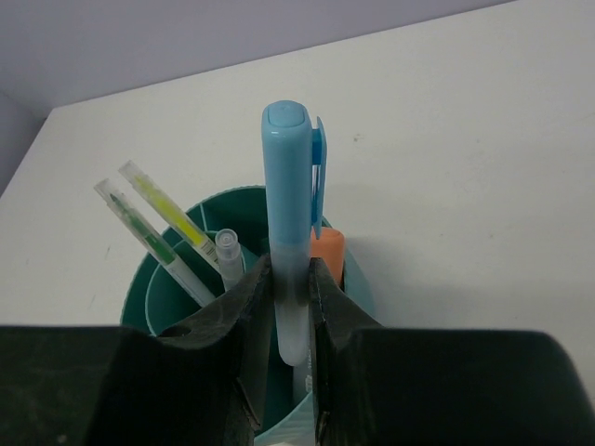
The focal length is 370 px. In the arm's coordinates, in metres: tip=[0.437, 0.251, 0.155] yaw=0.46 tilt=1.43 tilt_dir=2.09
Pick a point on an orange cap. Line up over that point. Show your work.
Orange cap: at (329, 246)
Going straight down, the gripper lands at: (376, 339)
Gap right in the picture ≈ 0.009 m (measured in the arm's xy plane; from this camera angle, the point appears left of the landing spot)
Gap up in the picture ≈ 0.018 m
Picture right, in the arm's axes = (cos(yaw), sin(yaw)) = (cos(0.46), sin(0.46)) = (0.896, 0.444)
Picture up, in the arm's axes = (-sin(yaw), cos(yaw)) = (-0.444, 0.896)
Move = gap right × picture right + gap up × picture up = 0.009 × (0.896, 0.444) + 0.018 × (-0.444, 0.896) = (0.000, 0.020) m
New position = tip + move = (0.437, 0.251) + (0.000, 0.020) = (0.437, 0.271) m
Length of the move = √(0.000² + 0.020²) = 0.02000 m
Lined up before the move (within 0.02 m)? 0.02000 ≥ 0.02, so no
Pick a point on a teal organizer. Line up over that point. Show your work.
Teal organizer: at (155, 304)
Going straight down, the gripper lands at: (376, 339)
Gap right in the picture ≈ -0.089 m
Gap up in the picture ≈ 0.001 m
Picture right, in the arm's axes = (cos(yaw), sin(yaw)) = (cos(0.46), sin(0.46)) = (0.896, 0.444)
Picture up, in the arm's axes = (-sin(yaw), cos(yaw)) = (-0.444, 0.896)
Move = gap right × picture right + gap up × picture up = -0.089 × (0.896, 0.444) + 0.001 × (-0.444, 0.896) = (-0.080, -0.039) m
New position = tip + move = (0.437, 0.251) + (-0.080, -0.039) = (0.357, 0.212) m
Length of the move = √((-0.080)² + (-0.039)²) = 0.089 m
Lined up before the move (within 0.02 m)? 0.089 ≥ 0.02, so no
